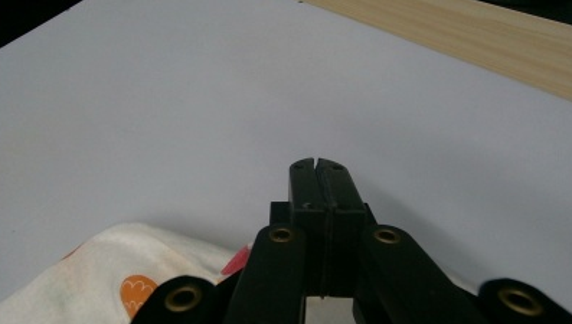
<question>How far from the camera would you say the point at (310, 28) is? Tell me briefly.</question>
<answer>From the viewpoint of this photo, the point at (310, 28) is 235 mm away.</answer>
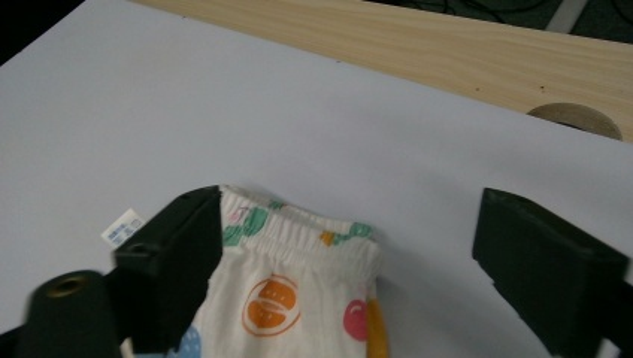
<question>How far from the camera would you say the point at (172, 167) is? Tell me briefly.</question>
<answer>From the viewpoint of this photo, the point at (172, 167) is 227 mm away.</answer>
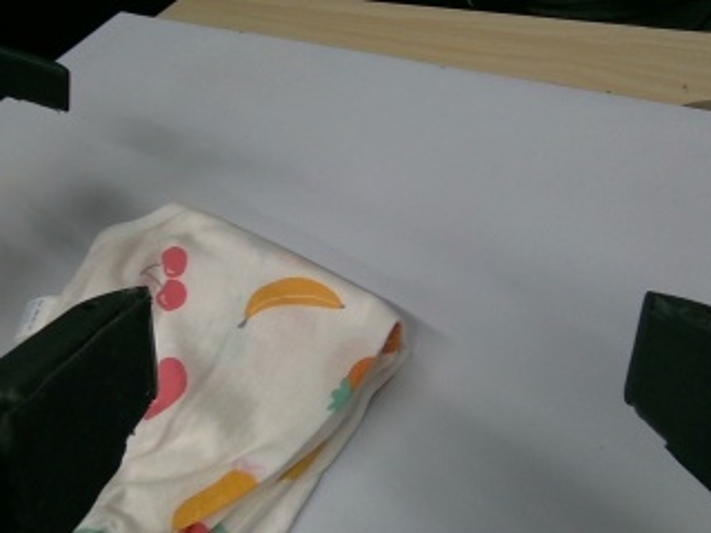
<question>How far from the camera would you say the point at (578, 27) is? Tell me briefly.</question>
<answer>From the viewpoint of this photo, the point at (578, 27) is 335 mm away.</answer>
